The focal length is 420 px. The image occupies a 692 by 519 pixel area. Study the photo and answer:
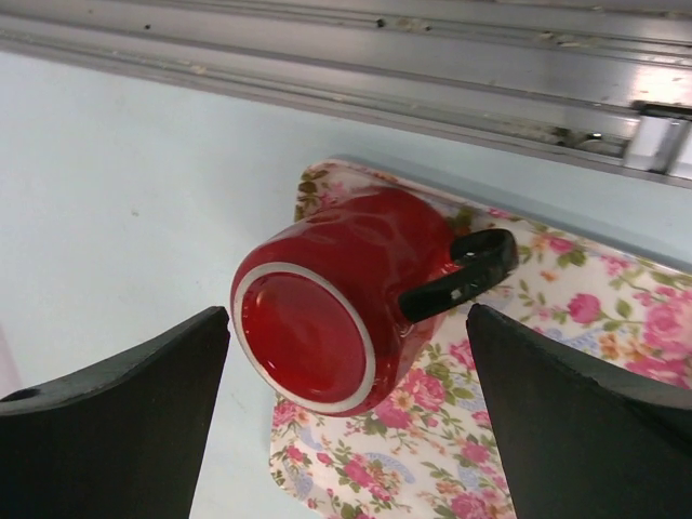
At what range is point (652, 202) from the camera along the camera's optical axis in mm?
167

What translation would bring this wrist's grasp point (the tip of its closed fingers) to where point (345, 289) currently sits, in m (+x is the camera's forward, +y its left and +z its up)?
(0.000, 0.001, 0.007)

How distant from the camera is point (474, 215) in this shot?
0.658 ft

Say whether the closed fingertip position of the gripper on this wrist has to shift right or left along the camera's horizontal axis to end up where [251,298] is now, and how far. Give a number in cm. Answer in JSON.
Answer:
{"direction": "left", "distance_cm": 4.0}

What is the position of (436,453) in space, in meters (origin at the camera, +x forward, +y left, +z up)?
(0.275, -0.056, -0.125)

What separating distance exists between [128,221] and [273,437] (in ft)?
0.690

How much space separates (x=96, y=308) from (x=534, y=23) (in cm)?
44.7

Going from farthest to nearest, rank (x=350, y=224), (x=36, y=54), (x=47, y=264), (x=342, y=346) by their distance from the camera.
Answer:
(x=47, y=264) > (x=36, y=54) > (x=350, y=224) > (x=342, y=346)

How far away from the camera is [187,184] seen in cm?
29.1

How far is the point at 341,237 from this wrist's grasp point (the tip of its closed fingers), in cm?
3.2

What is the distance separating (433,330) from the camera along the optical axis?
197mm

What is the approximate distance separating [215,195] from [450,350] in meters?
0.179

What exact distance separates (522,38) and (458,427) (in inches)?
8.32

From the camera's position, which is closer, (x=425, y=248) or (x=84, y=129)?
(x=425, y=248)

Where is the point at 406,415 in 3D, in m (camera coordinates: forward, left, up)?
(0.275, -0.036, -0.100)

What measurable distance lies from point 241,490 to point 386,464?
20.8 cm

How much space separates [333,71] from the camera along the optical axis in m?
0.218

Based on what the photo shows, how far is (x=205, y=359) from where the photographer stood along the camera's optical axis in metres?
0.124

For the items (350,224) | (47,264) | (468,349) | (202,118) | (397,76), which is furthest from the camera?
(47,264)

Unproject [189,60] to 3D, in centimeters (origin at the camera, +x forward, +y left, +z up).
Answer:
(25.7, 9.9, 12.4)

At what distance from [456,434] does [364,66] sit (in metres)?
0.217

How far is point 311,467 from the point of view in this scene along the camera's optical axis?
1.147 feet

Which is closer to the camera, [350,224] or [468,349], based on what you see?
[350,224]

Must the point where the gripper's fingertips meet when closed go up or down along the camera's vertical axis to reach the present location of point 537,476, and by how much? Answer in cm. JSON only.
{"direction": "down", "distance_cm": 3.1}

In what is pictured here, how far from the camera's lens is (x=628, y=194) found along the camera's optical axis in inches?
6.67

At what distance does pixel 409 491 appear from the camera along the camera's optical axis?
0.304 metres

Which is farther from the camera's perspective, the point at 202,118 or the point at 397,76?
the point at 202,118
